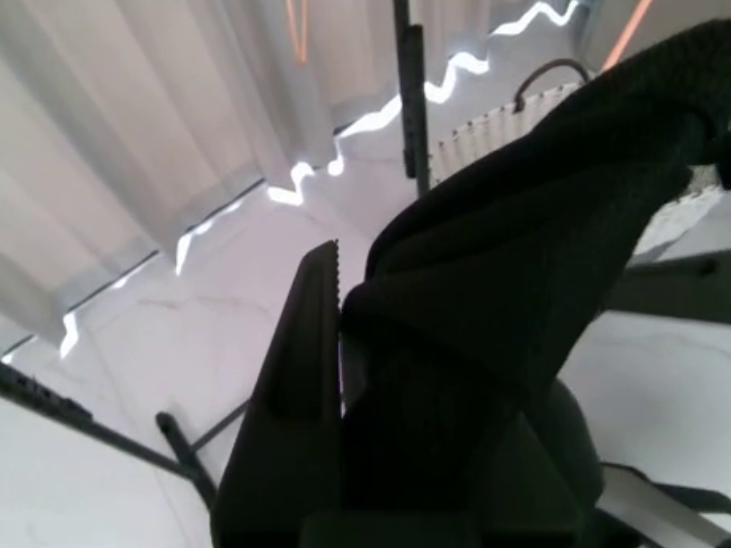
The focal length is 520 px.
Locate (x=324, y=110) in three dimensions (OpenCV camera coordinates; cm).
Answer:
(-12.0, -47.5, 148.9)

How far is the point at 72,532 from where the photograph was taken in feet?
3.610

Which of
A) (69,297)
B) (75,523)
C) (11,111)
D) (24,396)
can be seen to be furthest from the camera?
(69,297)

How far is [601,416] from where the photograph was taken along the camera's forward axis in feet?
3.697

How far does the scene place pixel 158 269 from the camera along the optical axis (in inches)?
57.77

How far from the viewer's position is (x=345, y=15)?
134.4 cm

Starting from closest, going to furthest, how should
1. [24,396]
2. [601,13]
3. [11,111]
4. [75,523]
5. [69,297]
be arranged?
[24,396]
[11,111]
[75,523]
[69,297]
[601,13]

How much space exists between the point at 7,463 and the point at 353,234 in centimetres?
107.7

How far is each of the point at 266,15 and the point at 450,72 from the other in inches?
29.80

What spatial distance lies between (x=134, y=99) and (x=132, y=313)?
0.589 metres

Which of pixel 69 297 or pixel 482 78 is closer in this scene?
pixel 69 297

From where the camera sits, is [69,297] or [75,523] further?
[69,297]

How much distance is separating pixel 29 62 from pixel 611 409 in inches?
54.19

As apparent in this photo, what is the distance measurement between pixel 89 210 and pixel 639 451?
4.523 feet

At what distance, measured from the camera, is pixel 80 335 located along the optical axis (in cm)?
137.9

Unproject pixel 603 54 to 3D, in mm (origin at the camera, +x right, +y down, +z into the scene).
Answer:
(720, -670, 1631)

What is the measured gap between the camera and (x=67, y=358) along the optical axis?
1349 millimetres

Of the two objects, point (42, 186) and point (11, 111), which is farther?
point (42, 186)

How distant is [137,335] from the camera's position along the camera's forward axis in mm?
1358

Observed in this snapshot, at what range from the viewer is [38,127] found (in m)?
1.038

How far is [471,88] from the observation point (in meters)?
1.705

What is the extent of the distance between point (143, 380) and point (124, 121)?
0.653 m

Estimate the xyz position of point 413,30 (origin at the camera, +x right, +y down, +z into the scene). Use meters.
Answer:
(0.065, -0.331, 0.706)
